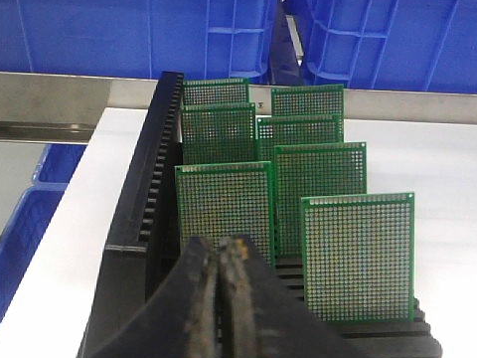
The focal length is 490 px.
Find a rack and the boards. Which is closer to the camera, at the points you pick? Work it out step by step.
Rack: at (141, 220), depth ≈ 24.2 cm
Boards: at (357, 255), depth ≈ 27.2 cm
Compare the depths: 24.2 < 27.2
Answer: rack
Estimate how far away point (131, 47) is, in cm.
55.4
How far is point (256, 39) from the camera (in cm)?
55.0
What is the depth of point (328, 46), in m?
0.557
